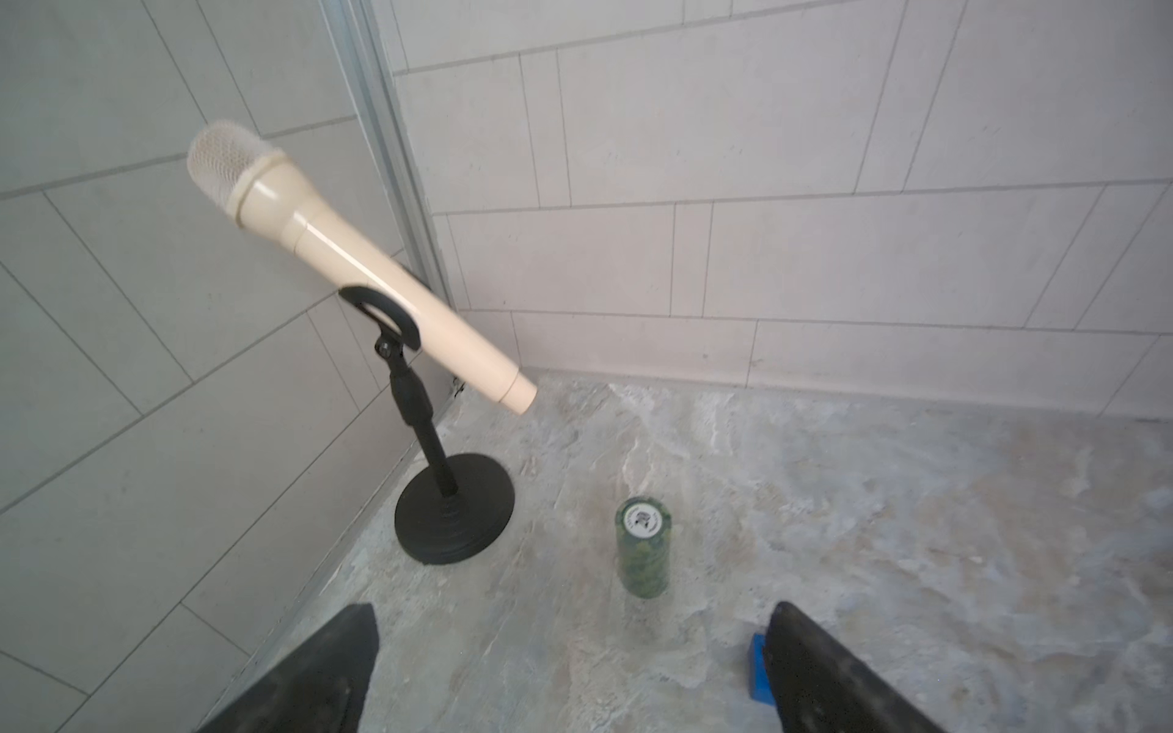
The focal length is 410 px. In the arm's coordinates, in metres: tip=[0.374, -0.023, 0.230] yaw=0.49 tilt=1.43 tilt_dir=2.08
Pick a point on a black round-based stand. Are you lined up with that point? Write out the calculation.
Black round-based stand: pixel (454, 510)
Going straight down, the gripper lands: below the picture
Gap right in the picture: about -0.125 m
Gap up in the picture: about 0.196 m
Picture right, in the arm's axes = (cos(yaw), sin(yaw)) = (cos(0.49), sin(0.49)) = (0.882, 0.471)
Picture up, in the arm's axes = (-sin(yaw), cos(yaw)) = (-0.471, 0.882)
Move = gap right * picture right + gap up * picture up = -0.125 * (0.882, 0.471) + 0.196 * (-0.471, 0.882) = (-0.203, 0.114) m
Target = tip + move = (0.374, -0.023) + (-0.203, 0.114) = (0.171, 0.091) m
Distance to move = sqrt((-0.203)^2 + 0.114^2) = 0.233 m
Lined up (within 0.02 m)? 0.233 >= 0.02, so no
